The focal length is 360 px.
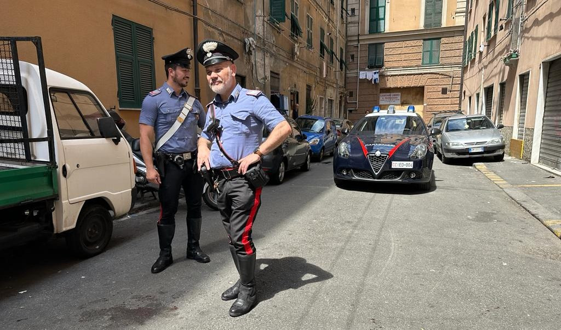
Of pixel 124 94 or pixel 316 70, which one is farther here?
pixel 316 70

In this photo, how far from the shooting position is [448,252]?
12.7 feet

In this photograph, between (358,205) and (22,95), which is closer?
(22,95)

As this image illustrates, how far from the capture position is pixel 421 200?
20.4ft

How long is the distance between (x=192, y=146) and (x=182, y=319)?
158 cm

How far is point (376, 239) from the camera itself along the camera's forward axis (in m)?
4.28

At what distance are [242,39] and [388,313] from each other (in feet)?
40.9

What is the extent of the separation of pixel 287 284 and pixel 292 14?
1730 centimetres

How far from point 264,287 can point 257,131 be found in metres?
1.36

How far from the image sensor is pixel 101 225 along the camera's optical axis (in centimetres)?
394

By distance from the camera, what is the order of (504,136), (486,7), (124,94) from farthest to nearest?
1. (486,7)
2. (504,136)
3. (124,94)

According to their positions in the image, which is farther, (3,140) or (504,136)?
(504,136)

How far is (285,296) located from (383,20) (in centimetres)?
3269

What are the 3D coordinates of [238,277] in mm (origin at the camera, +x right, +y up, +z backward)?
(-389, -1027, -3309)

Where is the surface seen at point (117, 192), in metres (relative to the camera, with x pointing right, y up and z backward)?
(-1.82, -0.30, -4.04)

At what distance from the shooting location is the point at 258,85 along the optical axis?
14734 mm

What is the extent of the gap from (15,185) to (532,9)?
515 inches

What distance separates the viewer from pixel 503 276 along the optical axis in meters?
3.30

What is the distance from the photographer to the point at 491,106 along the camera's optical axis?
55.1 feet

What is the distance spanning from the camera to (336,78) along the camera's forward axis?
94.5 feet

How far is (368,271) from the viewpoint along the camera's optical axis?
11.2ft

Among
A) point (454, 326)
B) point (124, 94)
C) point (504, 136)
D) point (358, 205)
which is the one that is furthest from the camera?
point (504, 136)

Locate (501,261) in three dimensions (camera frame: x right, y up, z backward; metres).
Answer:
(2.23, -0.97, -3.64)
